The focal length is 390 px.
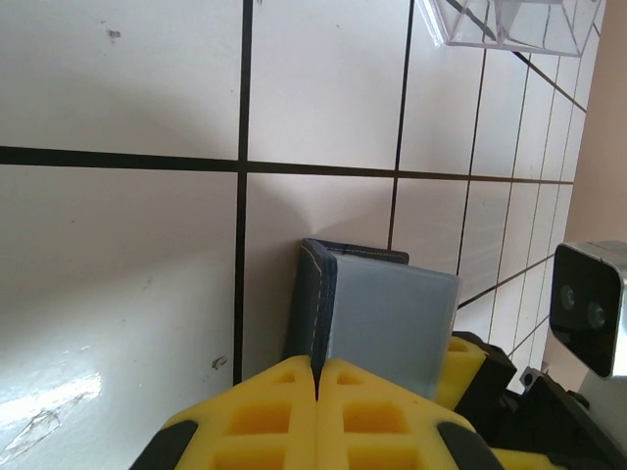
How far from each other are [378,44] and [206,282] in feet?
0.43

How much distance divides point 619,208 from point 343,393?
2.265 ft

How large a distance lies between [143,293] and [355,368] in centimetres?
6.8

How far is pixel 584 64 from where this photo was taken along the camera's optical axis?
1.607ft

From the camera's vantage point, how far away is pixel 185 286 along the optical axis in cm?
12.4

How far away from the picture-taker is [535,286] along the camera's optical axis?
19.28 inches

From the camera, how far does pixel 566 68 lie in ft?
1.41

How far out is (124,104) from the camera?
0.334ft

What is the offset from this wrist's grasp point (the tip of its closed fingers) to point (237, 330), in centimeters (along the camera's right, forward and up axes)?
(-2.9, 4.9, 0.0)

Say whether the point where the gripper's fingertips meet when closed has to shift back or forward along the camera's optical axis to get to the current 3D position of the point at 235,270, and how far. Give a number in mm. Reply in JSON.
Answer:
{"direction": "forward", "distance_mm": 44}

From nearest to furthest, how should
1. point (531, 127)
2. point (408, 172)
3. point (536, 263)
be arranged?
point (408, 172), point (531, 127), point (536, 263)

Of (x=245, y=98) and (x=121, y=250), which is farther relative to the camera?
(x=245, y=98)

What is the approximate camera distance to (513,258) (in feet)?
1.29

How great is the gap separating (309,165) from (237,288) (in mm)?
56

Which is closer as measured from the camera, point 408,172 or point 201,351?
point 201,351

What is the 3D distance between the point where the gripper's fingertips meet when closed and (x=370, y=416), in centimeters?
2.5

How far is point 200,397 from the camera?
136 mm

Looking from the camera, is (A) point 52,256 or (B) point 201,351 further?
(B) point 201,351

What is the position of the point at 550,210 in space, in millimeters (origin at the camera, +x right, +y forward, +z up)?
(298, 480, 34)

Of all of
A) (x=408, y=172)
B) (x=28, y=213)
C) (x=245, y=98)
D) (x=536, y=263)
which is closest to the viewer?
(x=28, y=213)

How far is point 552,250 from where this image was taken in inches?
20.83

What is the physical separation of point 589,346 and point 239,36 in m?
0.17

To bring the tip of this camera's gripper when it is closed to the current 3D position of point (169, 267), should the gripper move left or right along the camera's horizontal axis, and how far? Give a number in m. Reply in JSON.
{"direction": "left", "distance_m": 0.045}

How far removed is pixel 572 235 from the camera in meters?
0.62

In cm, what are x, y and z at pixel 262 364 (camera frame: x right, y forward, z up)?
(-2.0, 15.6, -5.1)

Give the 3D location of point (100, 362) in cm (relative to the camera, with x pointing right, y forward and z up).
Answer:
(-6.0, 10.8, -3.5)

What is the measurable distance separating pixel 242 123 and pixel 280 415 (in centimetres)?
9.4
